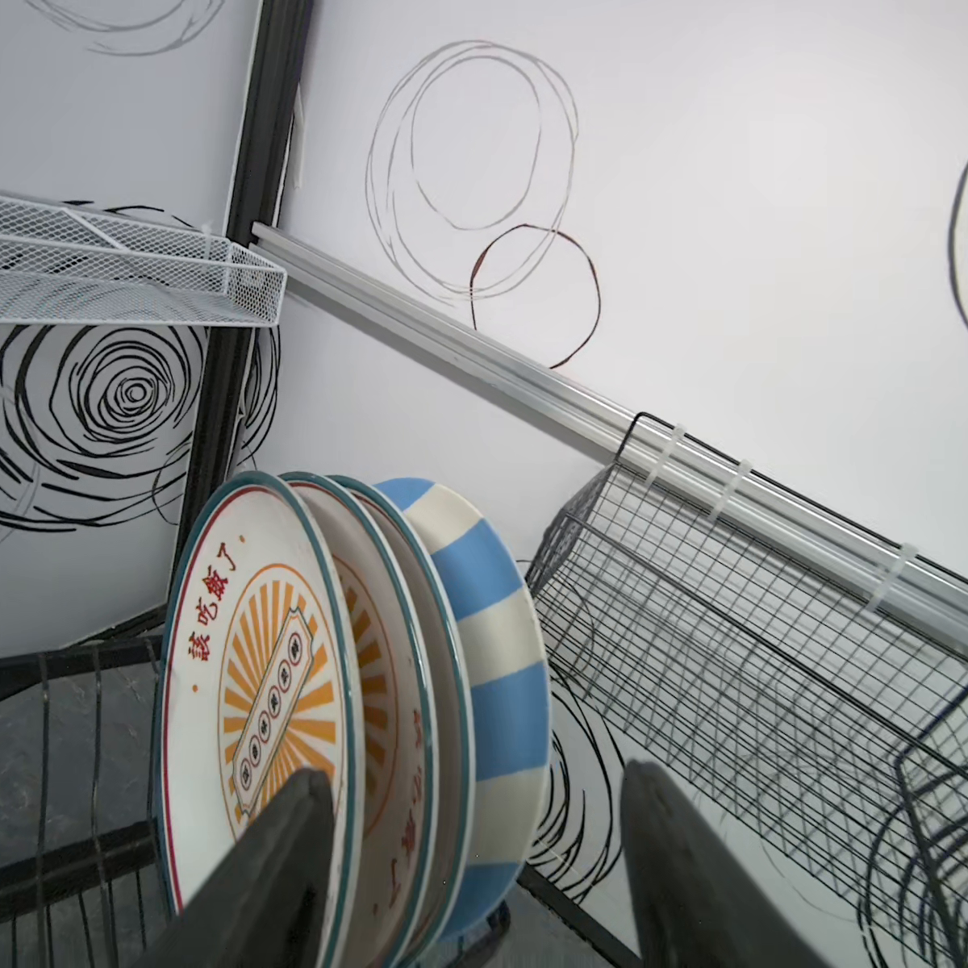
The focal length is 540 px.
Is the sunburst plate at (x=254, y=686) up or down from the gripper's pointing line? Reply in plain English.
Go down.

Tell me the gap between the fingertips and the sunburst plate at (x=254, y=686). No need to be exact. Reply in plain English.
19 centimeters in a straight line.

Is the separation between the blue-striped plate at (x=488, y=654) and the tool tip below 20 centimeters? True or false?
True.

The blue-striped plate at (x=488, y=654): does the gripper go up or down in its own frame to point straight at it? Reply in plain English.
You'd move down.

